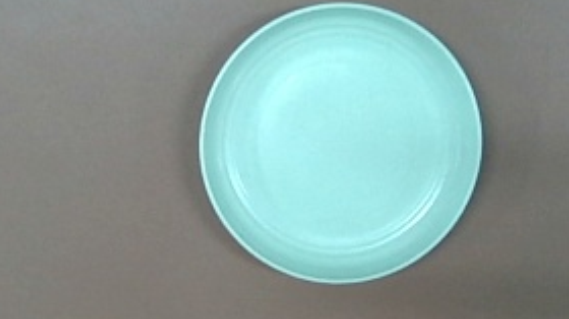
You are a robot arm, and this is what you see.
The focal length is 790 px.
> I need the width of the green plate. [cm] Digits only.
20.0
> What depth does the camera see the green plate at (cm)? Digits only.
57.9
